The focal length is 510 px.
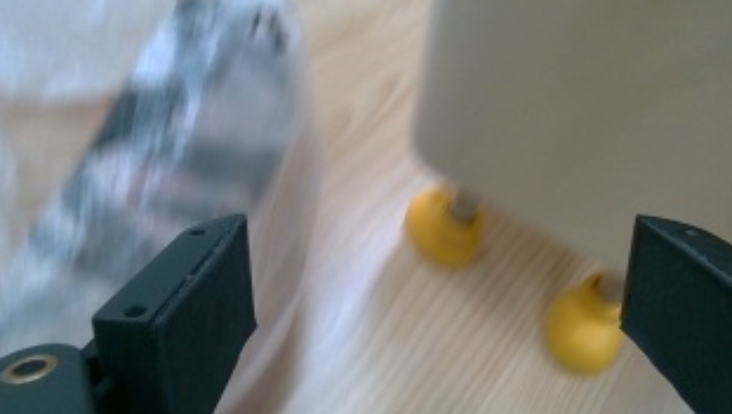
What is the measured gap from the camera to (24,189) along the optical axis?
0.265m

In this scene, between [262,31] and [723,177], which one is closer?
[723,177]

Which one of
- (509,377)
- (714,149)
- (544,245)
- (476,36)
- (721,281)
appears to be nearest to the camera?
(721,281)

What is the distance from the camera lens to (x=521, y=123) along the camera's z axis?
171 mm

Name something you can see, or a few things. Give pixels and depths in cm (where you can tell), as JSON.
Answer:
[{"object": "blurred bag", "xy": [69, 111]}, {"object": "bin", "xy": [648, 76], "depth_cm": 14.1}]

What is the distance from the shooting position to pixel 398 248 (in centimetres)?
26.8

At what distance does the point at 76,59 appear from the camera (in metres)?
0.219

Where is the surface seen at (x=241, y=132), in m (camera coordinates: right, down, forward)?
(-0.039, -0.023, 0.164)

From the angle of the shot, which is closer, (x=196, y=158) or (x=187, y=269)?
(x=187, y=269)

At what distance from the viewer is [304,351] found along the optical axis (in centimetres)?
22.8

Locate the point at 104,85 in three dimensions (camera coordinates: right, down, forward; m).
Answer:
(-0.112, -0.052, 0.224)

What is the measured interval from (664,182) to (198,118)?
5.70 inches

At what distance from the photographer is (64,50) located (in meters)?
0.217

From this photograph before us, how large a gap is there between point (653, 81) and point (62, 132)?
0.959ft

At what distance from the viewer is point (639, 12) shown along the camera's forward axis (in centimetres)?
13.4

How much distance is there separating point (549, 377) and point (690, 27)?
164mm

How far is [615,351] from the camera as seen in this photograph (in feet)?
0.752

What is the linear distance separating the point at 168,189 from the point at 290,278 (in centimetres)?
6.2
